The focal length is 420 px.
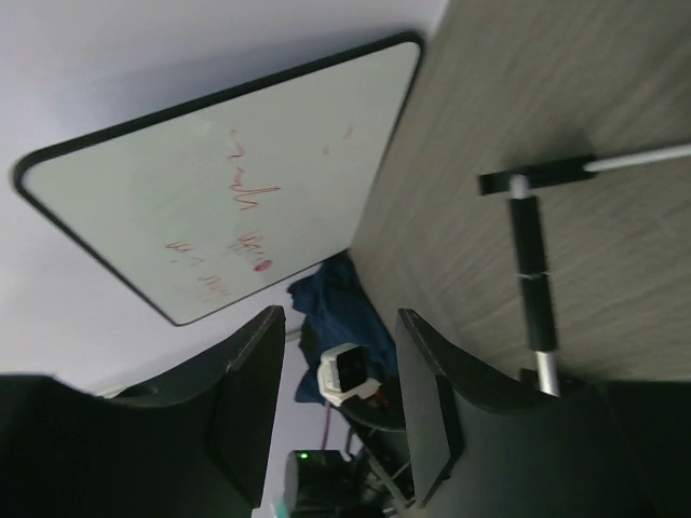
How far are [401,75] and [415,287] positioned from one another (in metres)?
0.234

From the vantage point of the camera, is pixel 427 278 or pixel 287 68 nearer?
pixel 287 68

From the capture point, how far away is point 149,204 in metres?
0.324

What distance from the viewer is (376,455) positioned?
36.0 cm

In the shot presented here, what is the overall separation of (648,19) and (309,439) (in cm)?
100.4

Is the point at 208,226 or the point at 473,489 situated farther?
the point at 208,226

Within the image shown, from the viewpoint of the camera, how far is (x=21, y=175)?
0.780 ft

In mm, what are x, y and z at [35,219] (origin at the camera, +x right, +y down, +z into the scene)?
(-268, -34, 359)

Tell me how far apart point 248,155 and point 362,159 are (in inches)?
5.55

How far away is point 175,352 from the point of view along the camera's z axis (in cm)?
91.9

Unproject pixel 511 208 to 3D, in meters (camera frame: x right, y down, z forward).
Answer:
(0.057, -0.017, 0.146)

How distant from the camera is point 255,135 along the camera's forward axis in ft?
1.039

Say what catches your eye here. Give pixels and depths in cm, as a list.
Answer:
- navy shirt (340, 297): 66.9 cm

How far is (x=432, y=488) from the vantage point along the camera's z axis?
88 mm

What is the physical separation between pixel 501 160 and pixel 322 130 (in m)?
0.150

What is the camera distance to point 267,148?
0.339 meters

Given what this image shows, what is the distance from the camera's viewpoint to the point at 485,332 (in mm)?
372

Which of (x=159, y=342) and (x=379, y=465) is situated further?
(x=159, y=342)
